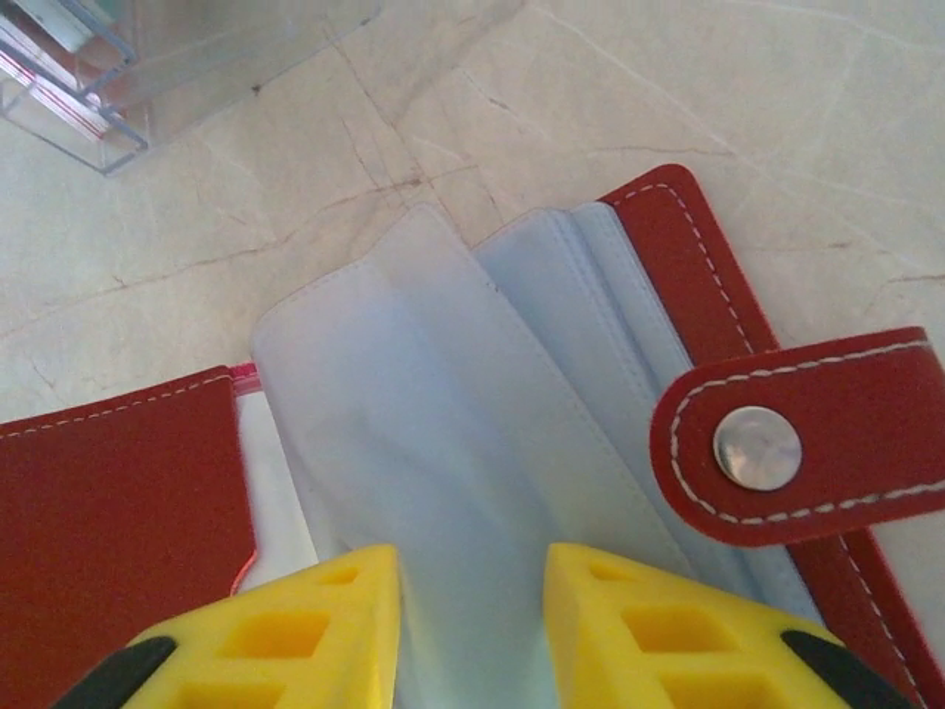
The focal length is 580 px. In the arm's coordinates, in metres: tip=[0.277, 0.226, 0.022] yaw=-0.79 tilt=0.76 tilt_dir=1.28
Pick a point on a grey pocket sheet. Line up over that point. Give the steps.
Grey pocket sheet: pixel (428, 429)
Where the gripper would land: (482, 572)
Gap right in the picture ~ -0.009 m
Gap up in the picture ~ 0.023 m
Picture right, in the arm's axes = (cos(yaw), sin(yaw)) = (cos(-0.79), sin(-0.79)) = (0.704, -0.710)
Picture up, in the arm's axes = (-sin(yaw), cos(yaw)) = (0.710, 0.704)
Move = gap right * picture right + gap up * picture up = -0.009 * (0.704, -0.710) + 0.023 * (0.710, 0.704) = (0.010, 0.023) m
Goal = tip + move = (0.277, 0.226) + (0.010, 0.023) = (0.287, 0.249) m
Distance to move = sqrt(0.010**2 + 0.023**2) = 0.025 m
Lined up already (within 0.02 m)? 0.025 >= 0.02, so no
